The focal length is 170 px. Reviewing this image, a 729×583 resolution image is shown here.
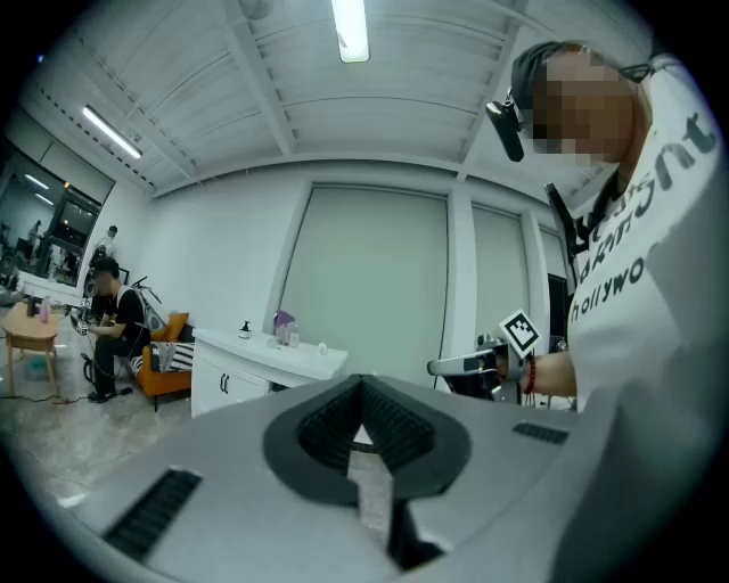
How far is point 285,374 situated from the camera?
82.4 cm

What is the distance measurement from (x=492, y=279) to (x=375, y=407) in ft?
6.392

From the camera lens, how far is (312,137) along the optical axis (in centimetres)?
150.7

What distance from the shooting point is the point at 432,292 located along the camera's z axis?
152.7 cm

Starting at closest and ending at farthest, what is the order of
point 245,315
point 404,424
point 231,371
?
point 404,424
point 231,371
point 245,315

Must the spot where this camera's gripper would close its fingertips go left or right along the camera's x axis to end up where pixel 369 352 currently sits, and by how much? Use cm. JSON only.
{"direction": "right", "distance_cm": 5.5}

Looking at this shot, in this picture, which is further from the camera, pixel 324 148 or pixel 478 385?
pixel 324 148

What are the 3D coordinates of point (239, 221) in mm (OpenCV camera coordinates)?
(-1401, -774, 1650)

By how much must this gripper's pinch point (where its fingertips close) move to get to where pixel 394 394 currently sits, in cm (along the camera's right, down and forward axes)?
(0.9, 0.1, -3.1)

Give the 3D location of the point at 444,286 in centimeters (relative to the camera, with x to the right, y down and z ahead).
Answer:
(77.7, -2.5, 153.1)

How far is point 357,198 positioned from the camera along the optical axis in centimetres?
179.0

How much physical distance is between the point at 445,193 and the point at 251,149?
248.6cm

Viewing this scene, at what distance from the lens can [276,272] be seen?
1.480 m

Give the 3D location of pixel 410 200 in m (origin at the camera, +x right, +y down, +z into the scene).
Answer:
(0.535, -0.981, 1.752)

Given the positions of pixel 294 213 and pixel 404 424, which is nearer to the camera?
pixel 404 424

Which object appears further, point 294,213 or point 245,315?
point 294,213

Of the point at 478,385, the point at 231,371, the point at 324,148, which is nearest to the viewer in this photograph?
the point at 478,385

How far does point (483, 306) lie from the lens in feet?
4.786

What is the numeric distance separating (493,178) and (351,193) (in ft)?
5.281

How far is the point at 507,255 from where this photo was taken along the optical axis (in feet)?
5.091

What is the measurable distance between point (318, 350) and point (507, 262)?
81.90 inches

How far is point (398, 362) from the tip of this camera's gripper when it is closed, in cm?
146.4

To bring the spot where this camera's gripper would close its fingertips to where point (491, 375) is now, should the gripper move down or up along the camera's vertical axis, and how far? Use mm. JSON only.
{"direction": "down", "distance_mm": 88}

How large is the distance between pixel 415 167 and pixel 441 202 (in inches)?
19.01

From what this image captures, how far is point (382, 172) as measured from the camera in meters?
1.633

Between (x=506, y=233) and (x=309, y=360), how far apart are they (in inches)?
93.19

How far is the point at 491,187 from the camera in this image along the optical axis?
153.8cm
